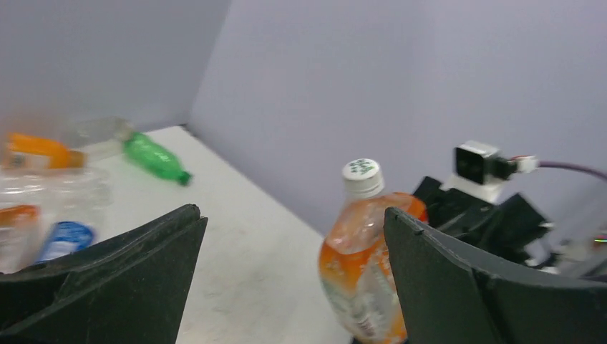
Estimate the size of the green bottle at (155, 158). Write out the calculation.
Actual size ≈ 16.0 cm
Edges: (127, 139), (189, 181)
Size in pixels = sqrt((189 - 127)^2 + (181 - 139)^2) = 75 px
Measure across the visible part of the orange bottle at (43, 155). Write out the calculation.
Actual size ≈ 5.6 cm
Edges: (43, 168), (44, 138)
Size in pixels = sqrt((44 - 43)^2 + (168 - 138)^2) = 30 px
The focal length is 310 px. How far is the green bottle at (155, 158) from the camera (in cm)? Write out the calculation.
Distance from the camera = focal length * actual size / size in pixels = 310 * 16.0 / 75 = 66.1 cm
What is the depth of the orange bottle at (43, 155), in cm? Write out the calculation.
Distance from the camera = focal length * actual size / size in pixels = 310 * 5.6 / 30 = 57.9 cm
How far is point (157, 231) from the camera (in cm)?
10.5
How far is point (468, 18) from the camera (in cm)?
63.5
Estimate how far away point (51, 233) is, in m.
0.439
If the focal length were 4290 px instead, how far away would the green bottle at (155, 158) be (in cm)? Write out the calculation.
Distance from the camera = focal length * actual size / size in pixels = 4290 * 16.0 / 75 = 915.2 cm
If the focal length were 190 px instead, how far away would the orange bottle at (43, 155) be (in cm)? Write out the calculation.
Distance from the camera = focal length * actual size / size in pixels = 190 * 5.6 / 30 = 35.5 cm
